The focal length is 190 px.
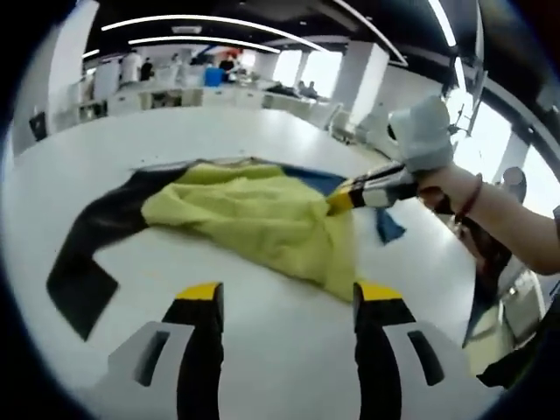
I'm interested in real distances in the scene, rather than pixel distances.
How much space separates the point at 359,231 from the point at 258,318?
0.212 m

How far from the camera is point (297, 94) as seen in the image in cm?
244.1

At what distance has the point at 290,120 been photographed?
845 millimetres

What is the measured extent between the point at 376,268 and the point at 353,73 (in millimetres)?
4617

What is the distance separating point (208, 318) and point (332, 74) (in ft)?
18.143

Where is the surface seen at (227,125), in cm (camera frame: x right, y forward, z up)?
(-19.6, 55.7, 26.7)

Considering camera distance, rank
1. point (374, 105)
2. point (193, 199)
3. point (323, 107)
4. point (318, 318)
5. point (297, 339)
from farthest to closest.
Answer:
point (374, 105) → point (323, 107) → point (193, 199) → point (318, 318) → point (297, 339)

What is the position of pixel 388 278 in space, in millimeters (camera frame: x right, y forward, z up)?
(144, 220, -103)

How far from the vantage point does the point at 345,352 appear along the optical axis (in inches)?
5.18

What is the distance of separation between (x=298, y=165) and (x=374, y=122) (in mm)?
3537

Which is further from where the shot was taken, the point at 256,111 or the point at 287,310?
the point at 256,111

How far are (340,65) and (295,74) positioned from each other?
175.9 centimetres

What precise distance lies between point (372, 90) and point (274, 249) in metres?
4.707

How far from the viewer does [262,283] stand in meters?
0.178

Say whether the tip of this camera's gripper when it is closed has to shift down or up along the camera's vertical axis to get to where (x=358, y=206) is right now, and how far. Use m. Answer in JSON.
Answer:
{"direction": "up", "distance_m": 0.050}

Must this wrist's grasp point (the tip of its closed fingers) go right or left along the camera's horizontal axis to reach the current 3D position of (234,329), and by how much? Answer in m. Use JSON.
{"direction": "left", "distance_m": 0.044}

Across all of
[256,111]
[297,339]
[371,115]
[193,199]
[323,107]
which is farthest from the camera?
[371,115]

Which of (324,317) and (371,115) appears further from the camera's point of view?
(371,115)

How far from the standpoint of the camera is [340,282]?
18.8cm

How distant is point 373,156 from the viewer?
12.155 ft

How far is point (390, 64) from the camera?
3.225m

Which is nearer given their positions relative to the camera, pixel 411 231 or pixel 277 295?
pixel 277 295

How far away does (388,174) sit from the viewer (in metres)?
0.218

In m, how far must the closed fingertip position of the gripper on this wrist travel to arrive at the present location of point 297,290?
0.070

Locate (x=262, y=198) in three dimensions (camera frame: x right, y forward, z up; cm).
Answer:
(-3.5, 27.2, 1.1)

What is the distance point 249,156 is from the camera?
0.406 metres

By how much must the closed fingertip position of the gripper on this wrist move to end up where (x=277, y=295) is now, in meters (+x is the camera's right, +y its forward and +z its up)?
(-0.007, 0.046, -0.039)
